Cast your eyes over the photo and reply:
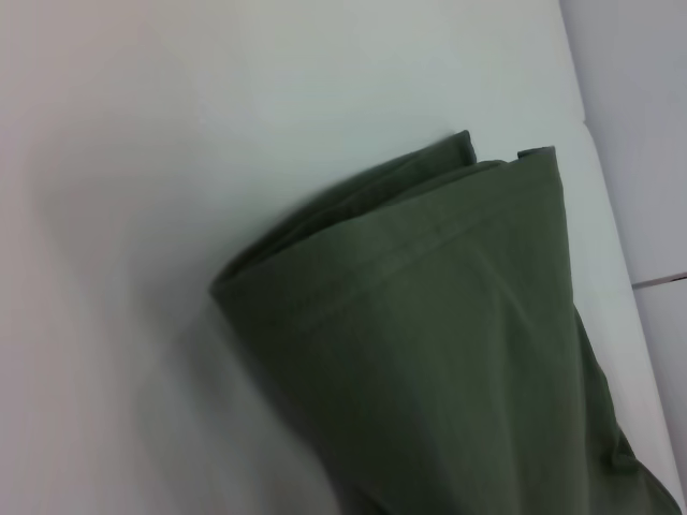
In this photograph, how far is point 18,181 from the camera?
14.7cm

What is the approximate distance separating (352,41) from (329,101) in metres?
0.048

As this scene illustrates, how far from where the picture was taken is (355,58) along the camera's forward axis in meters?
0.298

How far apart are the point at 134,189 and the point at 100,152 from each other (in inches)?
0.49

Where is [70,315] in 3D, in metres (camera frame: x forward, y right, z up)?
(0.149, -0.060, -0.012)

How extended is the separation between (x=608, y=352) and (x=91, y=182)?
1.517ft

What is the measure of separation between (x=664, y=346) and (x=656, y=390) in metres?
0.048

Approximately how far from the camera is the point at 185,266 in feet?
0.593

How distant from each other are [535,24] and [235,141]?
1.636 ft

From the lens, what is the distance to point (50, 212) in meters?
0.152

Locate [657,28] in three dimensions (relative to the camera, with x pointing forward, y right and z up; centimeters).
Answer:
(68.3, 33.2, 24.2)

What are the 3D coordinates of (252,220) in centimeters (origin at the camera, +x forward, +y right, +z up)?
(21.0, -2.7, 1.3)

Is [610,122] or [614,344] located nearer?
[614,344]

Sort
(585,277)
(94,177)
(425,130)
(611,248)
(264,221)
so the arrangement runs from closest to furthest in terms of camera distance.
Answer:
(94,177), (264,221), (425,130), (585,277), (611,248)

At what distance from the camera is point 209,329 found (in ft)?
0.596

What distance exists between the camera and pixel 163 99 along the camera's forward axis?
19.1 centimetres

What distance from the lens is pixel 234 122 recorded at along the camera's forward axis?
21.5 cm

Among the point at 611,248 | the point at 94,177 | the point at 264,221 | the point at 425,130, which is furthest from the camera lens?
the point at 611,248

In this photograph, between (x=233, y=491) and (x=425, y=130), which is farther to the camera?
(x=425, y=130)

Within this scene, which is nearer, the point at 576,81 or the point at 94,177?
the point at 94,177

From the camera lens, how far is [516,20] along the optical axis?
56.6cm

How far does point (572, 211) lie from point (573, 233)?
2.4 centimetres

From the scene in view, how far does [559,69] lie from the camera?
2.153 feet
